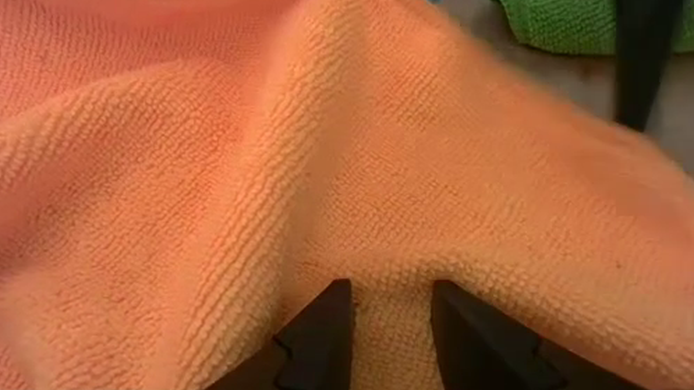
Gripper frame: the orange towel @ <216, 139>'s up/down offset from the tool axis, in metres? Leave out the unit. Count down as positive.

-0.036

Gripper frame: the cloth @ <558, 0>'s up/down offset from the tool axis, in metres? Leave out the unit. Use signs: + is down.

-0.073

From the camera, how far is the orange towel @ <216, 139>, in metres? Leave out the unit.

0.117

